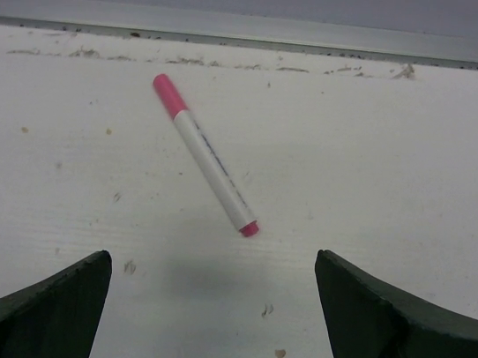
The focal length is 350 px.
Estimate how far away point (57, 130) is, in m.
0.227
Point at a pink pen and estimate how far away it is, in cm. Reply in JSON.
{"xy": [223, 186], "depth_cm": 22.5}
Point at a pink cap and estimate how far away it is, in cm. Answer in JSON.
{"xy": [164, 86], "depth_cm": 23.0}
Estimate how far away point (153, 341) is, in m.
0.209
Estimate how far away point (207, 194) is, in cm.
22.6
